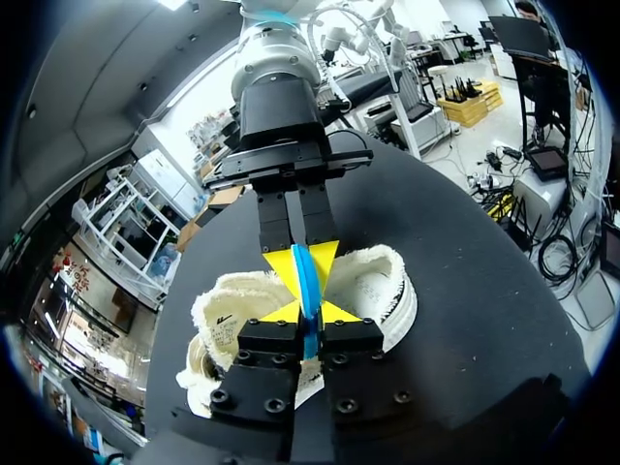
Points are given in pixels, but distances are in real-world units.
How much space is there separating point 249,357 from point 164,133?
536.4cm

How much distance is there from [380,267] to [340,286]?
0.036 metres

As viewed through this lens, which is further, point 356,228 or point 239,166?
point 356,228

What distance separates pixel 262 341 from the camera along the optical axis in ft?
0.236

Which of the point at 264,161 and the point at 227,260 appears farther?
the point at 227,260

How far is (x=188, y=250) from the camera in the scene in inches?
23.69

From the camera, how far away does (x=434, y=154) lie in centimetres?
138.3

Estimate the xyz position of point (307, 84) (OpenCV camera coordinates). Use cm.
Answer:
(-0.4, -11.5, 13.6)

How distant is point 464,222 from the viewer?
164mm

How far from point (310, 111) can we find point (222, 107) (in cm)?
484.2

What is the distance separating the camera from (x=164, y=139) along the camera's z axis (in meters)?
3.441

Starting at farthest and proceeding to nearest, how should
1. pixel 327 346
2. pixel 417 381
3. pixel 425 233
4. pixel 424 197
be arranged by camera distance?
pixel 424 197 → pixel 425 233 → pixel 417 381 → pixel 327 346

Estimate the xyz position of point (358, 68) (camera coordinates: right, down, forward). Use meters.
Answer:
(0.880, -2.985, 2.916)

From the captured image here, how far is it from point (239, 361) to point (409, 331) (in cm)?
13.0

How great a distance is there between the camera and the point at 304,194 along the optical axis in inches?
5.86

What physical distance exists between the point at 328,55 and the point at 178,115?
4.458 metres

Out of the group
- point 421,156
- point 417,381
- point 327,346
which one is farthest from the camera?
point 421,156

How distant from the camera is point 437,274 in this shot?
15.1cm

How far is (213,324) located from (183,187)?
4513 millimetres

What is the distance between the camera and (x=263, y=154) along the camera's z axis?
5.43 inches

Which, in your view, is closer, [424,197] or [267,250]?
[267,250]

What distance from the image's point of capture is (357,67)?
2909 mm

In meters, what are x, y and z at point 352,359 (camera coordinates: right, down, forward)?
(0.015, 0.051, 0.065)
